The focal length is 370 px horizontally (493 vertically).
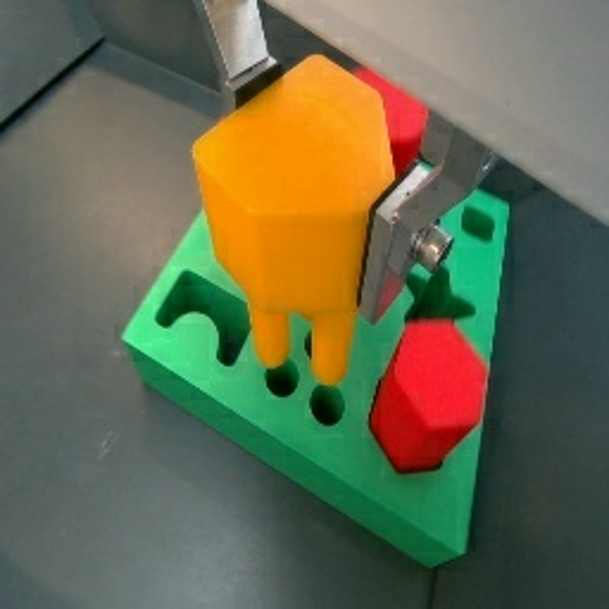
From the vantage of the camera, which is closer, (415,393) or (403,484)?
(415,393)

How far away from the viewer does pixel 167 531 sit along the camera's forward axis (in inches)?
9.52

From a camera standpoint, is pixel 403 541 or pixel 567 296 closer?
pixel 403 541

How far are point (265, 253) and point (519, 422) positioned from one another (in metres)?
0.220

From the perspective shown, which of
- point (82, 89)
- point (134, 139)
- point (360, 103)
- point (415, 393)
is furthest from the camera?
point (82, 89)

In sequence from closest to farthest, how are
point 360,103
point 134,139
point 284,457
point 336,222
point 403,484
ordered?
point 336,222 < point 360,103 < point 403,484 < point 284,457 < point 134,139

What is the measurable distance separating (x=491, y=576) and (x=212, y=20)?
0.257 metres

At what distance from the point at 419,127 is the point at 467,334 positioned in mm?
124

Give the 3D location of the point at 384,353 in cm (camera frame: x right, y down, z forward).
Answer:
(5.9, 2.5, 25.2)

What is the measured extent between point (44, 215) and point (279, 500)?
0.962 feet

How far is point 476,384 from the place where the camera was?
0.190 metres

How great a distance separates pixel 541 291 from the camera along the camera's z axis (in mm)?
294

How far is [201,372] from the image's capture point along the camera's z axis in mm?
237

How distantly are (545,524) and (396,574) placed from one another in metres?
0.092

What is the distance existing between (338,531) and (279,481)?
0.047 m

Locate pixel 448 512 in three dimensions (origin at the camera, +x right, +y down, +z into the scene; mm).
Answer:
(86, 89, 211)

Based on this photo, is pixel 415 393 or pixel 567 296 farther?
pixel 567 296

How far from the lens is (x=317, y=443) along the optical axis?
8.77 inches

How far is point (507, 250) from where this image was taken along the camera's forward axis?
1.123 feet

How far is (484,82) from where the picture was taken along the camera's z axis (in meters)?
0.063

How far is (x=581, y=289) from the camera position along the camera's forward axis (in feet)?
0.888

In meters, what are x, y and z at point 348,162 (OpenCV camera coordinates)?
(0.017, -0.035, 0.121)

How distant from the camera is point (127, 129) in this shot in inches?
15.92
